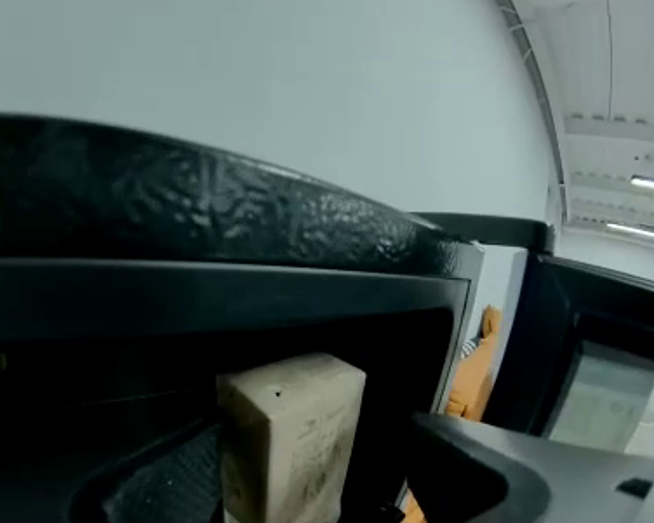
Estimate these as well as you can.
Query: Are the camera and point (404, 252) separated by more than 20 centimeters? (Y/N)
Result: N
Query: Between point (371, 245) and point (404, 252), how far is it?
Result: About 1.8 centimeters
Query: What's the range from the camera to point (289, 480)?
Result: About 7.6 centimeters
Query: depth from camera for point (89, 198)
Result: About 3.3 centimeters
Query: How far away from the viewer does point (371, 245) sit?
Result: About 7.4 centimeters
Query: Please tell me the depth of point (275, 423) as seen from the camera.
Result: About 7.0 centimeters
